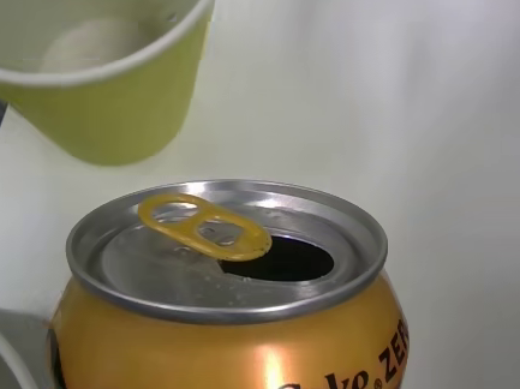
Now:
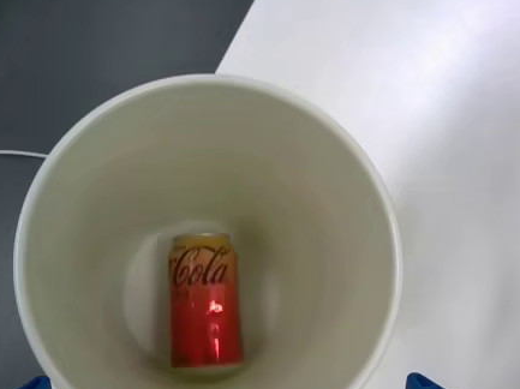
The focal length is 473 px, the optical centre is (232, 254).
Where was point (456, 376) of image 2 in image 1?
[376, 128]
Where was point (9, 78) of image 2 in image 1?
out of view
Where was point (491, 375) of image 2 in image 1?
[411, 123]
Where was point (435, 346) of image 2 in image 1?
[352, 103]
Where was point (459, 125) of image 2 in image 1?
out of view
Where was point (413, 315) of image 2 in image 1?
[327, 76]
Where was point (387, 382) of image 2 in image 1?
[308, 141]
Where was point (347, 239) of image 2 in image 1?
out of view
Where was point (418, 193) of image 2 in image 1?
out of view
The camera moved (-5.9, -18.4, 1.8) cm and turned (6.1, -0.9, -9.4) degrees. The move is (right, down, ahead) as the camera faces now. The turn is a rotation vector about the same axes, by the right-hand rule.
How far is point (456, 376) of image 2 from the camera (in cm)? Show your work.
In image 1: (376, 128)
Lens distortion: small
Corrected for the turn = (376, 128) rotated by (-6.1, 0.9, 9.4) degrees = (396, 205)
Disparity in y = 205 - 376 = -171 px
Pixels from centre = 205 - 254 = -49 px
Depth = (focal length * move down - pixels from centre * move ahead) / disparity = (473 * (-18.4) - (-49) * 1.8) / (-171) = (-8703.2 - (-88.2)) / (-171) = -8615 / (-171) = 50.4 cm
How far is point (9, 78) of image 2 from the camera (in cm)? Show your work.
In image 1: out of view, so can't triangulate
Depth: about 131.6 cm
